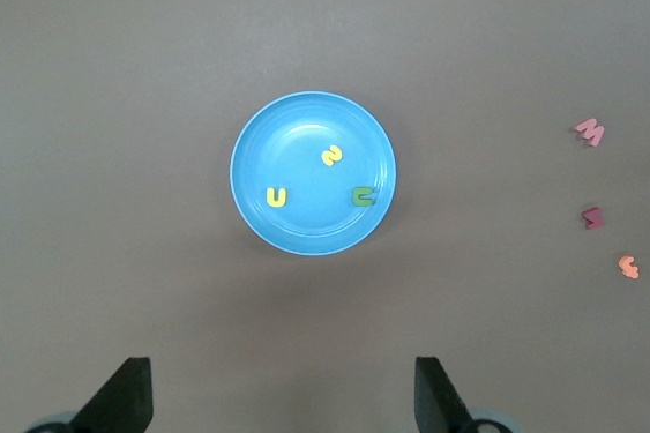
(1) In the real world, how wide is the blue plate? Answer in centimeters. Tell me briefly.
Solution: 19.5 centimetres, roughly.
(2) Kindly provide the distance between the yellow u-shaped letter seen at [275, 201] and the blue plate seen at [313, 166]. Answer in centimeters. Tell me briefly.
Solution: Best guess: 6.3 centimetres.
